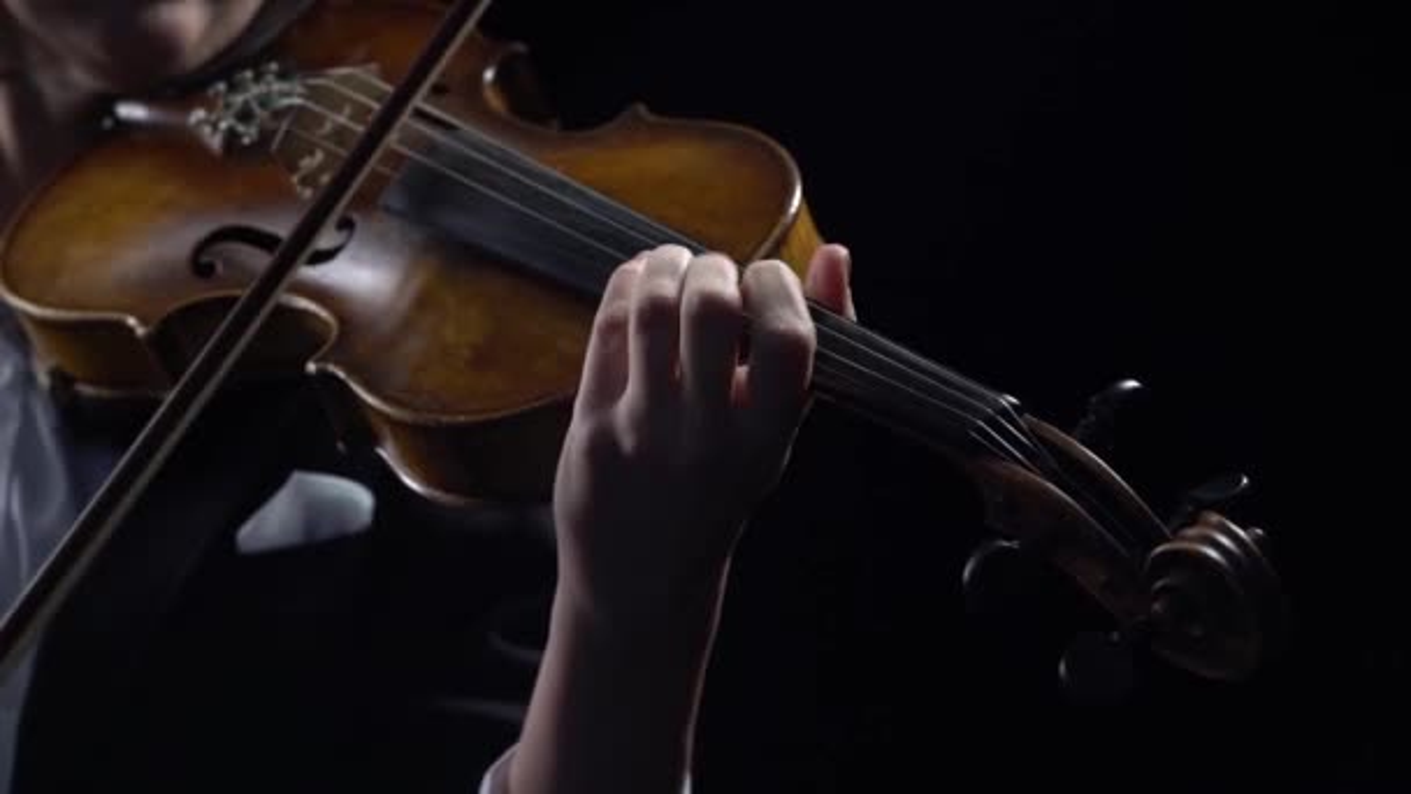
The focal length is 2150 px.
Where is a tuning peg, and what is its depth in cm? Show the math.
Position in the image: (1210, 497)
Edges: (1168, 523), (1247, 477)
Span in the image = sqrt((1247 - 1168)**2 + (523 - 477)**2) = 91 px
Actual span ~ 2.9 cm
Distance = focal length * actual span / span in the image = 2150 * 2.9 / 91 = 68.5 cm
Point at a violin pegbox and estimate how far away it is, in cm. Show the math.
Position in the image: (1140, 567)
Edges: (980, 460), (1270, 658)
Span in the image = sqrt((1270 - 980)**2 + (658 - 460)**2) = 351 px
Actual span ~ 11.1 cm
Distance = focal length * actual span / span in the image = 2150 * 11.1 / 351 = 68.0 cm
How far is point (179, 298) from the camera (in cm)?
90.6
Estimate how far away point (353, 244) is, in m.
0.91
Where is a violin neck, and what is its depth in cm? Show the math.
Position in the image: (906, 388)
Edges: (818, 344), (1006, 442)
Span in the image = sqrt((1006 - 818)**2 + (442 - 344)**2) = 212 px
Actual span ~ 7.1 cm
Distance = focal length * actual span / span in the image = 2150 * 7.1 / 212 = 72.0 cm
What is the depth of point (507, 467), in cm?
81.6
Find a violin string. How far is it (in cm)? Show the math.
Position in the image: (880, 351)
Edges: (337, 87), (1124, 532)
Span in the image = sqrt((1124 - 337)**2 + (532 - 87)**2) = 904 px
Actual span ~ 29.9 cm
Distance = focal length * actual span / span in the image = 2150 * 29.9 / 904 = 71.1 cm
